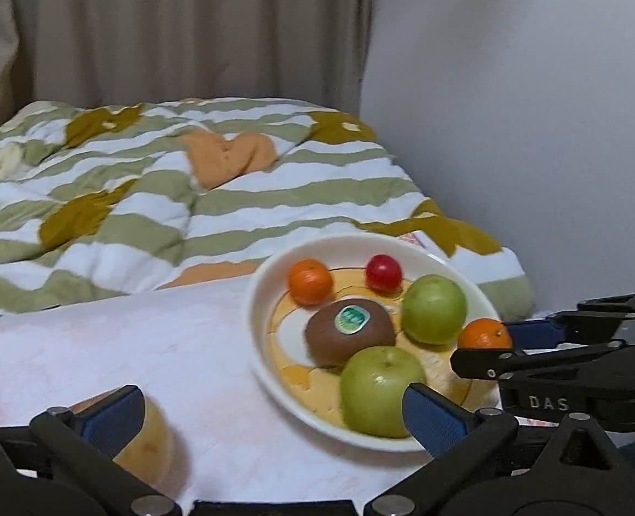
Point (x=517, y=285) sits 554 millimeters from the camera.
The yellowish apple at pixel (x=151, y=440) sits 174 millimeters from the camera.
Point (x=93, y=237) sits 562 millimeters from the camera.
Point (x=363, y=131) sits 1105 millimeters from the camera.
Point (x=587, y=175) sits 628 millimeters from the camera.
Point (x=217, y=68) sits 1252 millimeters from the camera.
